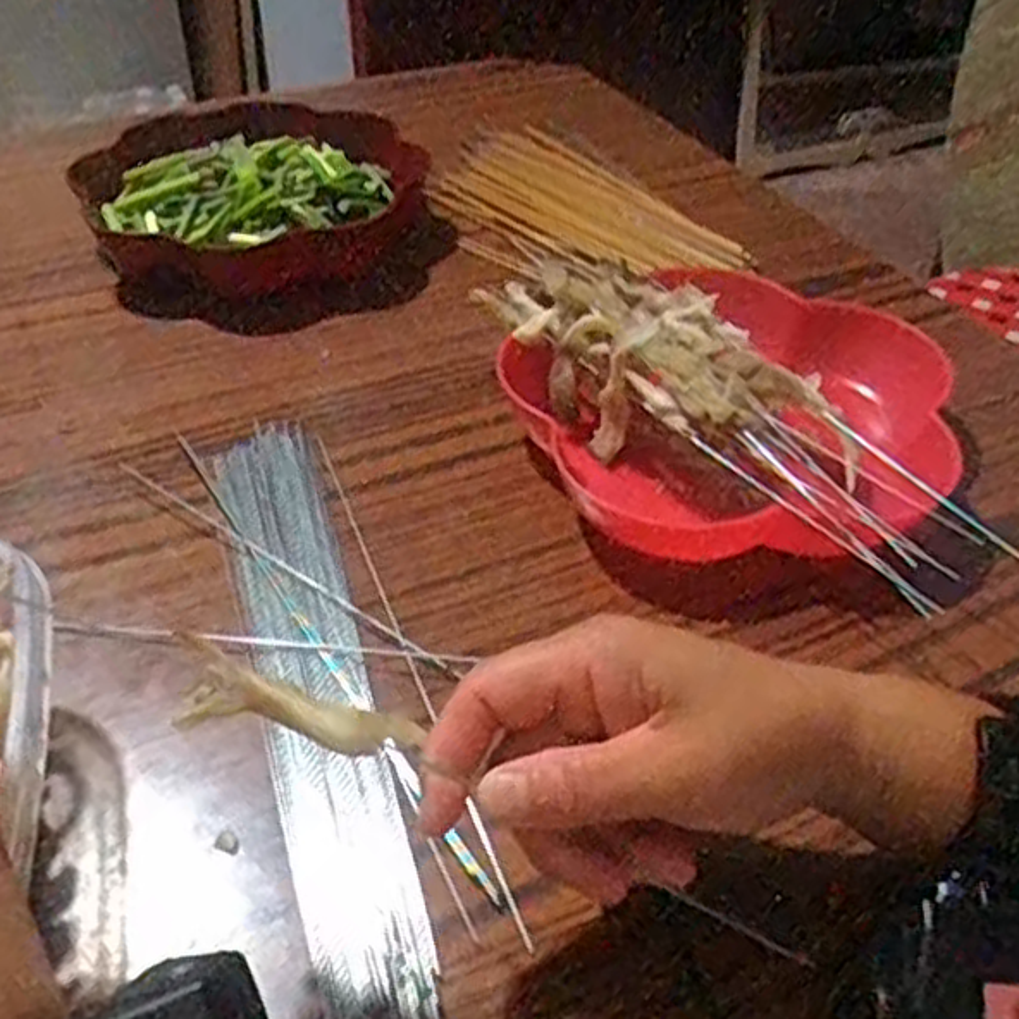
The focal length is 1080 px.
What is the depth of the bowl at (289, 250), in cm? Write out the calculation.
Endpoints: (87, 227), (427, 154)
True size ≈ 21.4 cm
Apparent size = √((427 − 87)² + (227 − 154)²) = 348 px
Depth = focal length × true size / apparent size = 1080 × 21.4 / 348 = 66.4 cm
